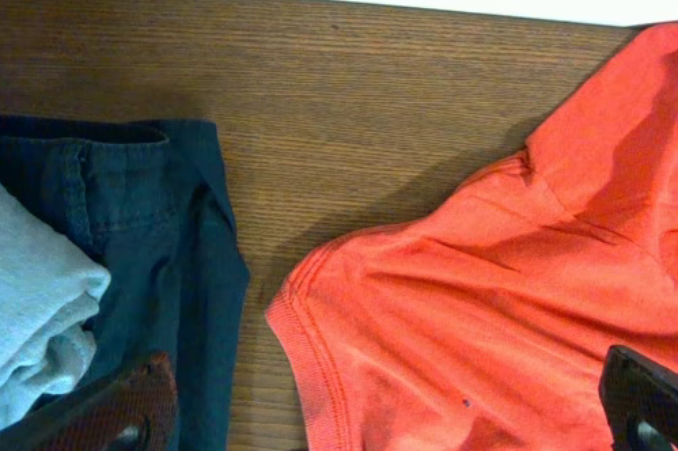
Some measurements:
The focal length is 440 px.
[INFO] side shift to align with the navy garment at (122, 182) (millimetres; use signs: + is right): -114
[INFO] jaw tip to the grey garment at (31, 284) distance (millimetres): 141
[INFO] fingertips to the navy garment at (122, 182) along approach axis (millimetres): 104
